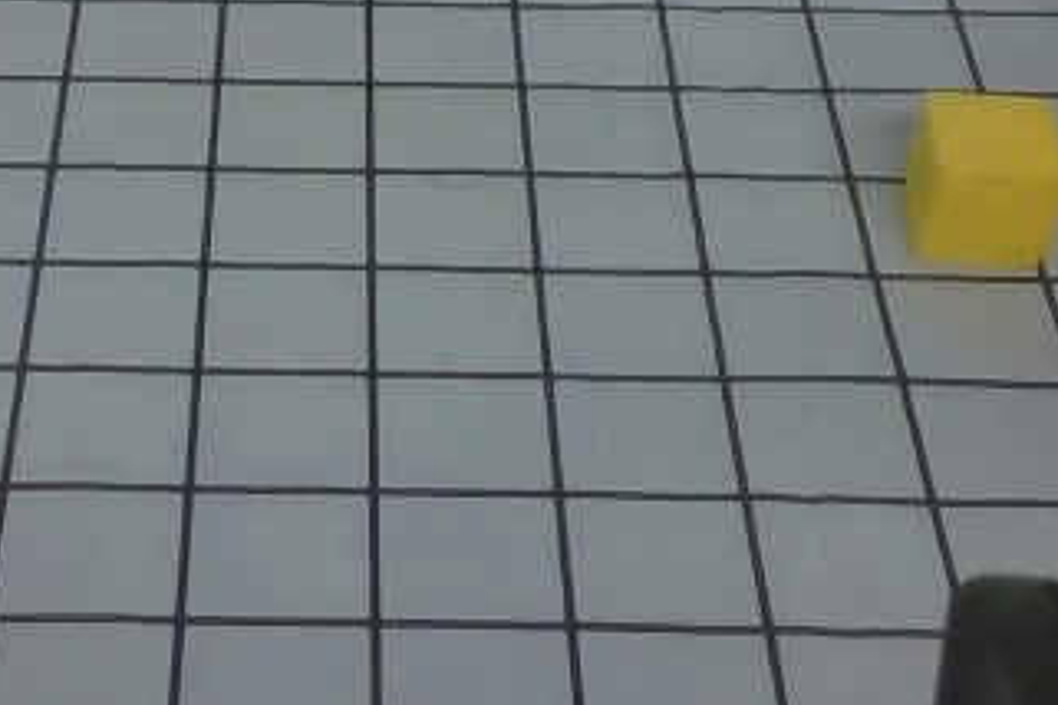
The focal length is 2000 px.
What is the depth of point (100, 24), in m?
0.70
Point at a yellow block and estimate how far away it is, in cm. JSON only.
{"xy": [990, 176], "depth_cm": 59.4}
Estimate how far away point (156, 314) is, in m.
0.60
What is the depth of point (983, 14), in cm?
71.0
